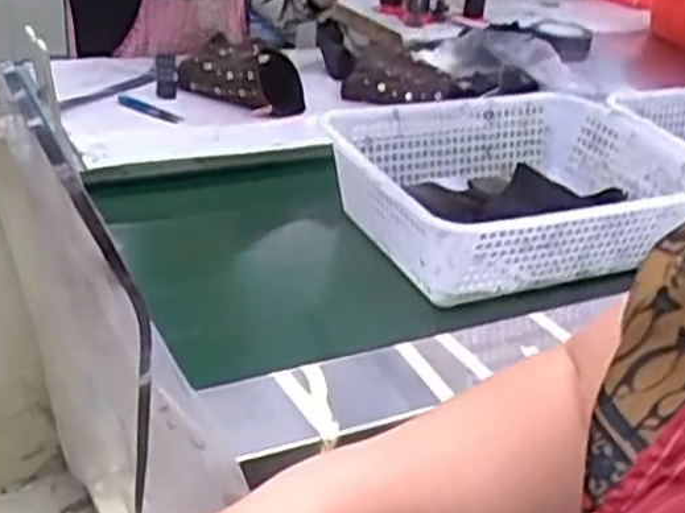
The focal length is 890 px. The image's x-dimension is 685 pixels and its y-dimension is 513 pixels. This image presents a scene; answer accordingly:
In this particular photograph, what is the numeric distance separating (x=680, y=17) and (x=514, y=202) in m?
0.86

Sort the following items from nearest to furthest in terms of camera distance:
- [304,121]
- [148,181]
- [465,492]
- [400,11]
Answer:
[465,492]
[148,181]
[304,121]
[400,11]

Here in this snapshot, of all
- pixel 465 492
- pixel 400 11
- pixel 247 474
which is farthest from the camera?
pixel 400 11

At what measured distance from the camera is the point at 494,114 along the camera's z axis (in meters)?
1.13

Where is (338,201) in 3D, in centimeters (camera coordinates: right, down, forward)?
(-0.5, -6.6, 106.3)

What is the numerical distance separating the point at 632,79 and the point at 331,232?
3.155ft

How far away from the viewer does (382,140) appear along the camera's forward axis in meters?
1.06

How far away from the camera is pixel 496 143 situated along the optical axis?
1137mm

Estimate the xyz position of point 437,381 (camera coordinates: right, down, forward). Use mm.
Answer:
(85, 113, 795)

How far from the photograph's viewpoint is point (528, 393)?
37.5 centimetres

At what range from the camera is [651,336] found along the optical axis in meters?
0.26

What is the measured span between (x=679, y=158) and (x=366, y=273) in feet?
1.26

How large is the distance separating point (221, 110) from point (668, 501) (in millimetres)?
1037

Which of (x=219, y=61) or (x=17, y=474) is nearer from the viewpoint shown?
(x=17, y=474)

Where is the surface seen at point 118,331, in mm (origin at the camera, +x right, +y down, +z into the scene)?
(-109, 37, 430)

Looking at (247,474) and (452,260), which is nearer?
(247,474)

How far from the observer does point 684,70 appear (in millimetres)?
1641

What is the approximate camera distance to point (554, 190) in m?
1.11

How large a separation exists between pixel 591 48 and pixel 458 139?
2.284 ft

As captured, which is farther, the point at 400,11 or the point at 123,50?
the point at 400,11

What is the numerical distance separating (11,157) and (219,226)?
627 millimetres

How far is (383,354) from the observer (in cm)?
77.3

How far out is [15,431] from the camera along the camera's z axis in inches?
20.54
